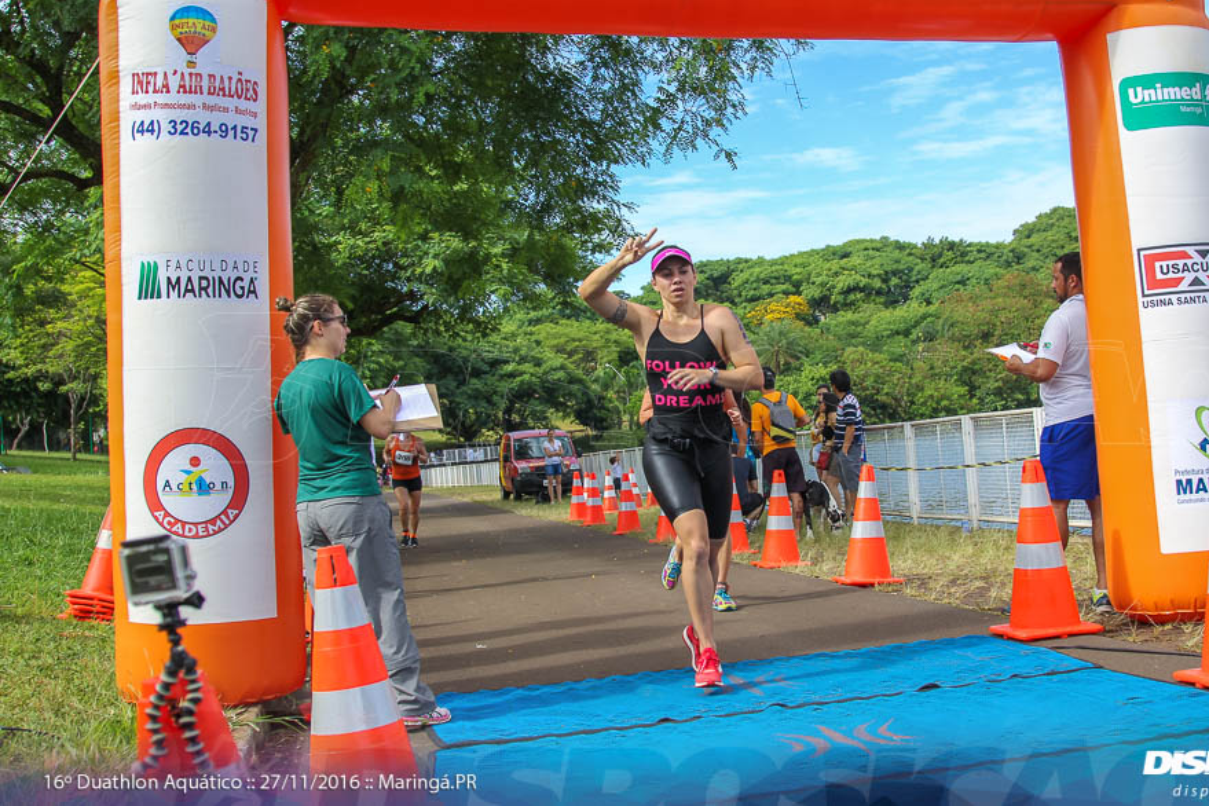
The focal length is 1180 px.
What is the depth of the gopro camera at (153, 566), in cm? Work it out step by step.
Endpoints: (121, 571), (195, 571)
True size ≈ 14.7 cm
Size in pixels = 195 - 121 = 74 px
Distance = focal length * true size / size in pixels = 1180 * 14.7 / 74 = 234.4 cm
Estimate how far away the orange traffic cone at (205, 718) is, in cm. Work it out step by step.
Endpoints: (183, 679), (183, 776)
True size ≈ 23.4 cm
Size in pixels = 776 - 679 = 97 px
Distance = focal length * true size / size in pixels = 1180 * 23.4 / 97 = 284.7 cm
